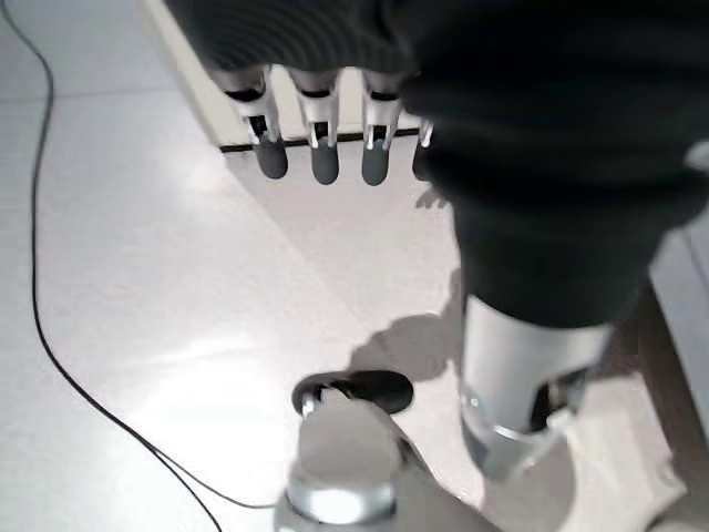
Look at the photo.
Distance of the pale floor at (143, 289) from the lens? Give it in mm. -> approximately 523 millimetres
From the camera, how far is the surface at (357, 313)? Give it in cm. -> approximately 51.1 centimetres
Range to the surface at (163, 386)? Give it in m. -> approximately 0.489 metres
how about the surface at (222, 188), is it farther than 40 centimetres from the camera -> yes
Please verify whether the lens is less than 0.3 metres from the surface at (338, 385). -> no
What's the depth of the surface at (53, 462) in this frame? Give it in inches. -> approximately 18.8 inches
